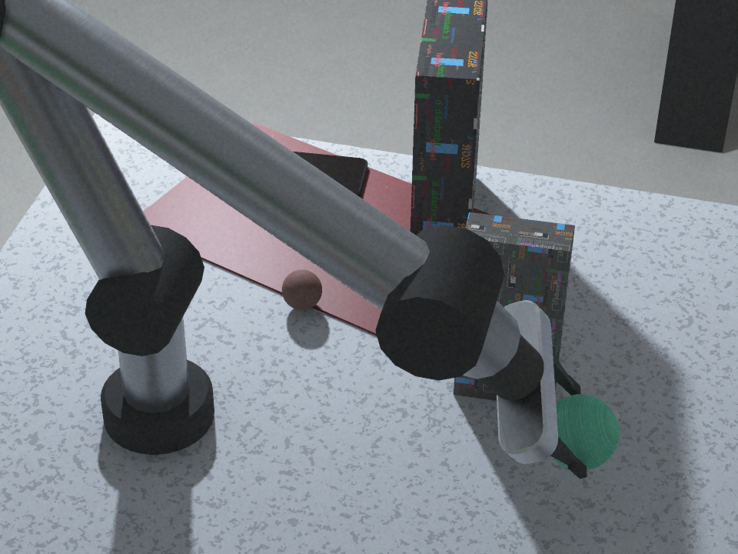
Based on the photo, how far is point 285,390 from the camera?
147.0 cm

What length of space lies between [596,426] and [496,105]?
6.239 ft

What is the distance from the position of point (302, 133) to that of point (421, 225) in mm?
1514

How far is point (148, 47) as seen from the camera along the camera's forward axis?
10.788ft

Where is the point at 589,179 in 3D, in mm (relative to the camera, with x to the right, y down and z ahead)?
(412, -182, 2946)

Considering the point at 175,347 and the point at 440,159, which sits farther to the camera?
the point at 440,159

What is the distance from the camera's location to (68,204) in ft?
4.147

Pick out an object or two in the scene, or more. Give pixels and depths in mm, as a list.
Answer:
- box [447,113]: 1478 mm

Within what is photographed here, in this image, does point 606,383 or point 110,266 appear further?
point 606,383

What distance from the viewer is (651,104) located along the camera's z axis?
10.308 ft

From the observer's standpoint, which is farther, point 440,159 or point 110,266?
point 440,159

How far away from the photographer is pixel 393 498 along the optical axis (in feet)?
4.488

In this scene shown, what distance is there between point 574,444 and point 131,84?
46.3cm

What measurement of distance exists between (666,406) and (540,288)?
0.628ft

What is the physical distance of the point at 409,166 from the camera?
174.4 centimetres

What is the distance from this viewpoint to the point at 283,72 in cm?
321.8

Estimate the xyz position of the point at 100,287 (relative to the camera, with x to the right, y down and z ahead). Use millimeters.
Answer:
(-221, 9, 1297)

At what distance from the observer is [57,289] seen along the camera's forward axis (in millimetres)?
1578
